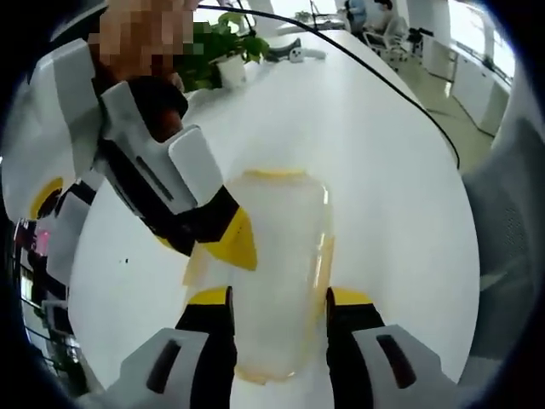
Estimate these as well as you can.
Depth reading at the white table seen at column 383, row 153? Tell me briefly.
The camera is 23.1 cm from the white table seen at column 383, row 153.

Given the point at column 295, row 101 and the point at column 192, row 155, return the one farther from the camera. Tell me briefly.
The point at column 295, row 101 is farther.

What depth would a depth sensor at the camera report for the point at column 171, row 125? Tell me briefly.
Maybe 6.2 cm.

